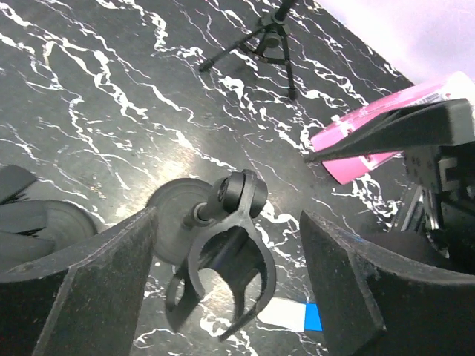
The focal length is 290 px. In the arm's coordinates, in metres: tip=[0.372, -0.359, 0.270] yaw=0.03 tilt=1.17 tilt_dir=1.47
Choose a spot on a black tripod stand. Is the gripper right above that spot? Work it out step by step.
Black tripod stand: at (276, 31)
Going straight down, the gripper lands at: (174, 243)
Offset right in the picture ≈ 0.107 m
Offset up in the picture ≈ 0.274 m
Picture right, in the arm's axes = (cos(yaw), sin(yaw)) = (cos(0.03), sin(0.03)) = (1.000, 0.030)
Picture up, in the arm's axes = (-sin(yaw), cos(yaw)) = (-0.030, 1.000)
Move = offset right * picture right + offset up * picture up = 0.107 * (1.000, 0.030) + 0.274 * (-0.030, 1.000) = (0.099, 0.277) m
New position = tip + move = (0.372, -0.359) + (0.099, 0.277) = (0.471, -0.082) m
Length of the move = sqrt(0.099^2 + 0.277^2) = 0.294 m
Lined up (within 0.02 m)? 0.294 >= 0.02, so no
